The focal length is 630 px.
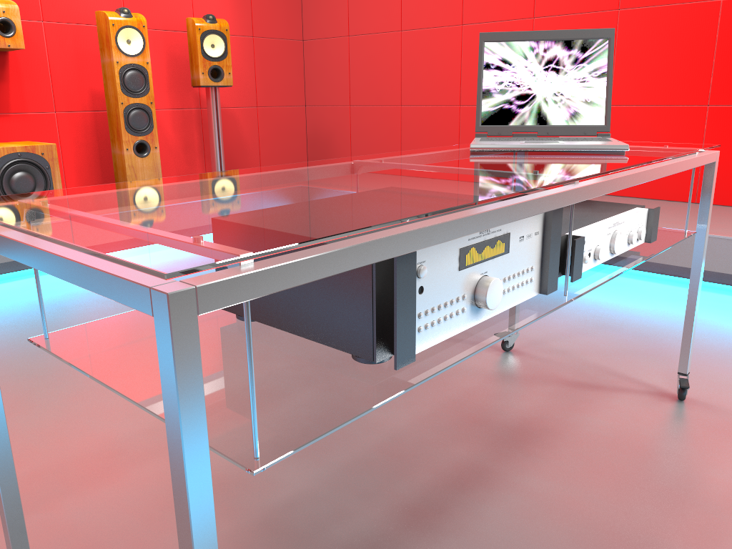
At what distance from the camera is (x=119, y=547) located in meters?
1.20

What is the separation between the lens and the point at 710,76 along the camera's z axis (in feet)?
10.5

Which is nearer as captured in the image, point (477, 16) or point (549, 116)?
point (549, 116)

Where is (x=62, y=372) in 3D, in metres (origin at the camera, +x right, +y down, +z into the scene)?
(-0.95, 0.31, 1.98)

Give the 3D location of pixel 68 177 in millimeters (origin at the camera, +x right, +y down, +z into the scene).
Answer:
(-1808, -588, 3849)

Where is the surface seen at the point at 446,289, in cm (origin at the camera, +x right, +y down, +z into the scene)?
(11, 2, 84)

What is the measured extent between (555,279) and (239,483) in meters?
0.82

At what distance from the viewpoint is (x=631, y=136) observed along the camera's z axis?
3.50m

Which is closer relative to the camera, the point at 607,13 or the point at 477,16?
the point at 607,13

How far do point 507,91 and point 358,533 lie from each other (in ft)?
3.73

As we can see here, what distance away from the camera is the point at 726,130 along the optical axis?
319 cm

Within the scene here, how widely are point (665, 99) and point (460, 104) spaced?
1291 mm

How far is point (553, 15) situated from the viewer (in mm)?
3651

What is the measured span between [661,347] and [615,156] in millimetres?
1051

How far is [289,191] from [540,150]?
729 millimetres

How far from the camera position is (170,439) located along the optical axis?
526mm

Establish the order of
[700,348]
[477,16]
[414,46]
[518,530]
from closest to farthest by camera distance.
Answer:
[518,530] < [700,348] < [477,16] < [414,46]

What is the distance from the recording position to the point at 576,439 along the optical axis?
61.3 inches

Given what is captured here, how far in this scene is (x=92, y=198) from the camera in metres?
0.85

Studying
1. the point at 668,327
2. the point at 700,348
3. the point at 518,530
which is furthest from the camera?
the point at 668,327

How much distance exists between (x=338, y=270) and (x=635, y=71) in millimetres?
3352

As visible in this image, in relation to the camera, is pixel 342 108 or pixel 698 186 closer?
pixel 698 186

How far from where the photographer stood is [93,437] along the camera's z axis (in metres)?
1.59
